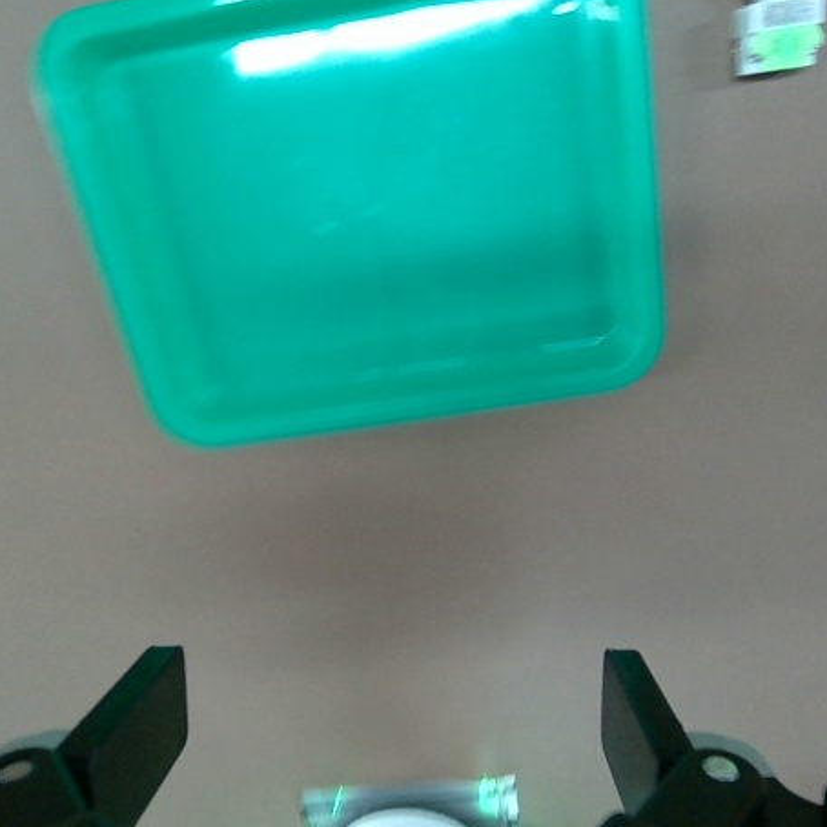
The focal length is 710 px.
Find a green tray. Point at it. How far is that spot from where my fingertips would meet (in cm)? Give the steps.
Where the fingertips would meet: pixel (396, 664), depth ≈ 16.4 cm
Green tray: pixel (398, 408), depth ≈ 46.1 cm
Ahead = object depth - fingertip depth = 46.1 - 16.4 = 29.7 cm
Right of the fingertips ≈ -1.8 cm
Down from the fingertips ≈ -5.5 cm
Straight-line distance = √(ahead² + right² + down²) = √(29.7² + (-1.8)² + (-5.5)²) = 30.3 cm
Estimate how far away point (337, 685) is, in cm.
58.6
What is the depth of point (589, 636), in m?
0.561
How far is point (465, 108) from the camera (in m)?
0.414
